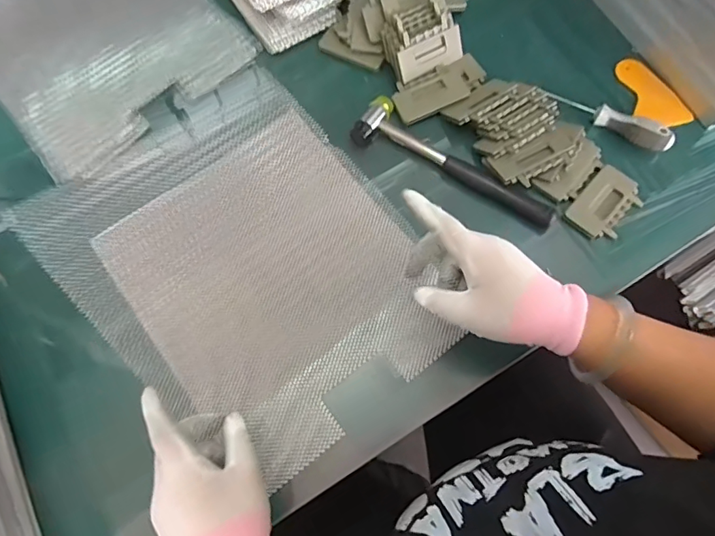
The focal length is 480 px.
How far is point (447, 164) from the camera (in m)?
0.531
